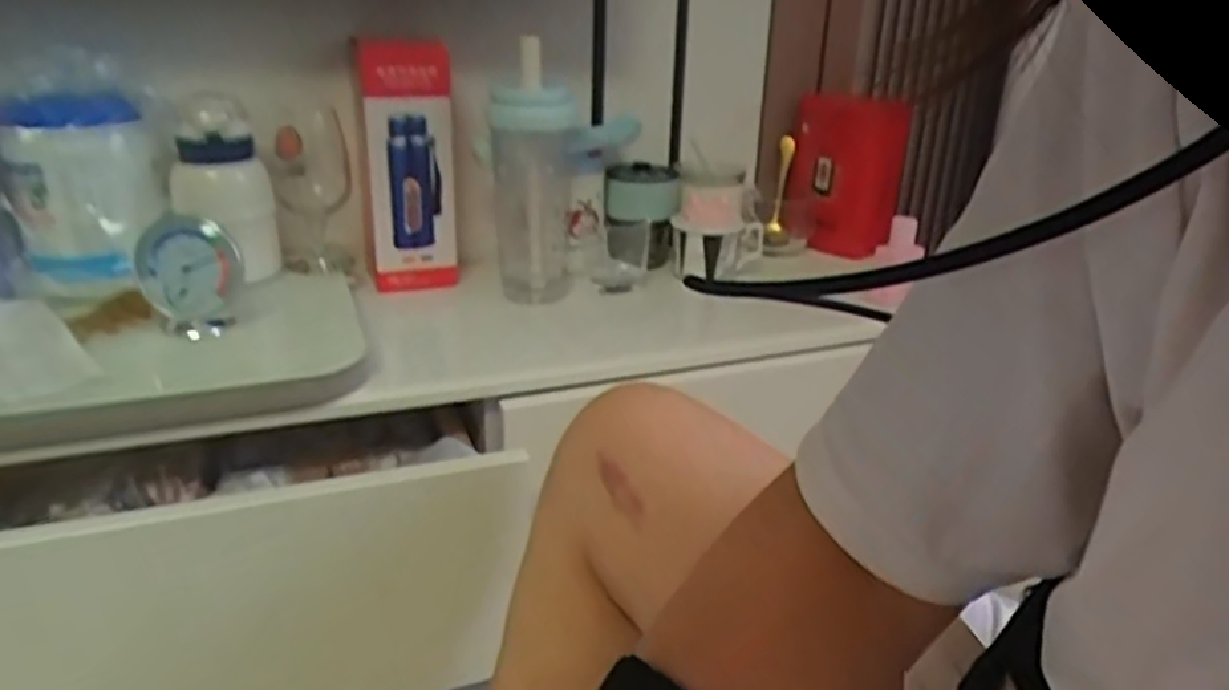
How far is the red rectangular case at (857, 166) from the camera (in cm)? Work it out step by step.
Opposite edges: (859, 96), (833, 255)
Real span ≈ 20.4 cm
Apparent span = √((859 - 833)² + (255 - 96)²) = 161 px
Focal length ≈ 850 px
Distance = focal length × real span / apparent span = 850 × 20.4 / 161 = 107.7 cm
